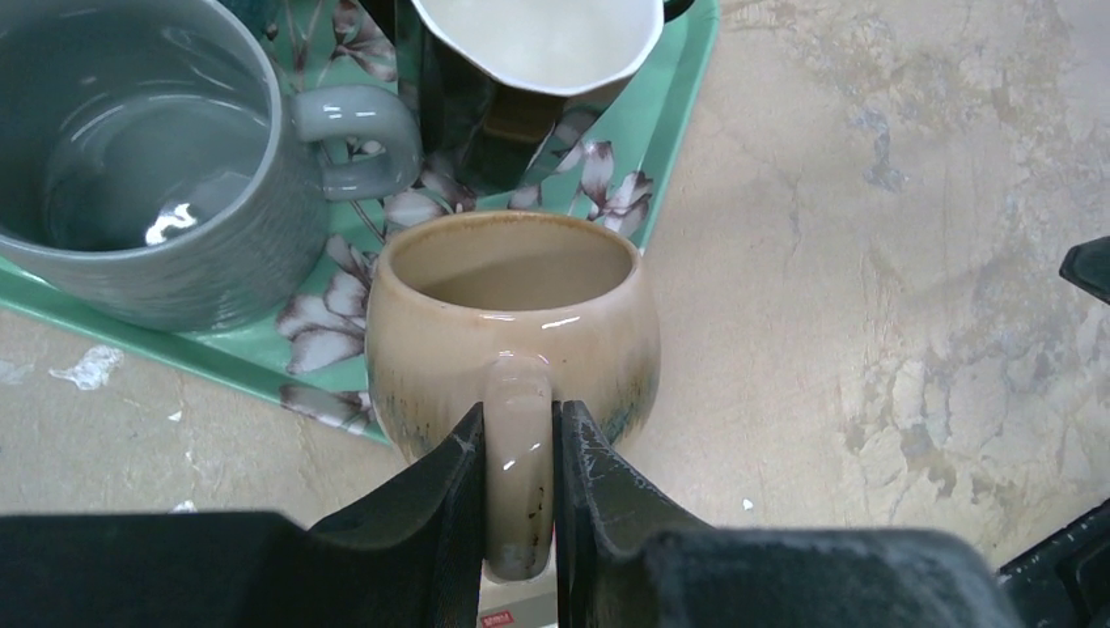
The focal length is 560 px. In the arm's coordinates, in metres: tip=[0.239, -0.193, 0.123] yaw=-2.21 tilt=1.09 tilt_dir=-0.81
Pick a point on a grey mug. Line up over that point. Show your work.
Grey mug: at (172, 182)
Where the gripper would land: (533, 414)
Error right in the picture ≈ -0.127 m
Error up in the picture ≈ 0.097 m
Picture right, in the arm's axes = (cos(yaw), sin(yaw)) = (cos(-2.21), sin(-2.21)) = (-0.597, -0.803)
Picture up, in the arm's axes = (-sin(yaw), cos(yaw)) = (0.803, -0.597)
Move = error right * picture right + error up * picture up = -0.127 * (-0.597, -0.803) + 0.097 * (0.803, -0.597) = (0.154, 0.044) m
Target = tip + move = (0.239, -0.193) + (0.154, 0.044) = (0.393, -0.149) m
Length of the move = sqrt(0.154^2 + 0.044^2) = 0.160 m
Lined up before the move (within 0.02 m)? 0.160 >= 0.02, so no
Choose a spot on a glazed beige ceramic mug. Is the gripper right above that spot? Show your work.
Glazed beige ceramic mug: at (515, 323)
Where the gripper would land: (533, 414)
Error right in the picture ≈ -0.006 m
Error up in the picture ≈ 0.023 m
Picture right, in the arm's axes = (cos(yaw), sin(yaw)) = (cos(-2.21), sin(-2.21)) = (-0.597, -0.803)
Picture up, in the arm's axes = (-sin(yaw), cos(yaw)) = (0.803, -0.597)
Move = error right * picture right + error up * picture up = -0.006 * (-0.597, -0.803) + 0.023 * (0.803, -0.597) = (0.022, -0.009) m
Target = tip + move = (0.239, -0.193) + (0.022, -0.009) = (0.261, -0.202) m
Length of the move = sqrt(0.022^2 + (-0.009)^2) = 0.024 m
Lined up (within 0.02 m)? 0.024 >= 0.02, so no
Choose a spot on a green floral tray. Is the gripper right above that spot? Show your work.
Green floral tray: at (287, 359)
Where the gripper would land: (533, 414)
Error right in the picture ≈ -0.077 m
Error up in the picture ≈ 0.027 m
Picture right, in the arm's axes = (cos(yaw), sin(yaw)) = (cos(-2.21), sin(-2.21)) = (-0.597, -0.803)
Picture up, in the arm's axes = (-sin(yaw), cos(yaw)) = (0.803, -0.597)
Move = error right * picture right + error up * picture up = -0.077 * (-0.597, -0.803) + 0.027 * (0.803, -0.597) = (0.068, 0.046) m
Target = tip + move = (0.239, -0.193) + (0.068, 0.046) = (0.307, -0.147) m
Length of the move = sqrt(0.068^2 + 0.046^2) = 0.082 m
Lined up (within 0.02 m)? 0.082 >= 0.02, so no
